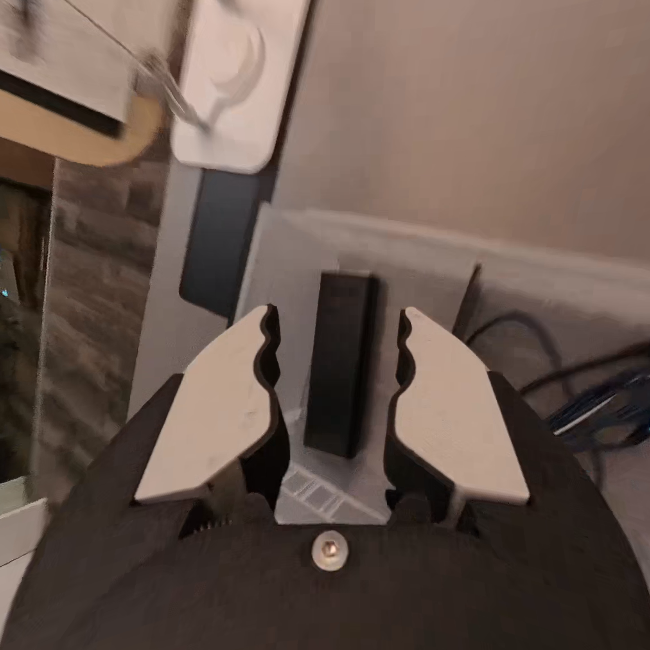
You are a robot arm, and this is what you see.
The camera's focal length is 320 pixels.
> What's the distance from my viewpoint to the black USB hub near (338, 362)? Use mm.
Estimated at 274 mm.
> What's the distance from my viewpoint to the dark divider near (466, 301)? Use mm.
Estimated at 247 mm.
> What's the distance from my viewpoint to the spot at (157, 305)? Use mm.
Estimated at 445 mm.
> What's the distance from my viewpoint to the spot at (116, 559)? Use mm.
Estimated at 53 mm.
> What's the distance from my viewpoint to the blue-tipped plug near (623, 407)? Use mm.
Estimated at 185 mm.
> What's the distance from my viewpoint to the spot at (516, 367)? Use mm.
Estimated at 230 mm.
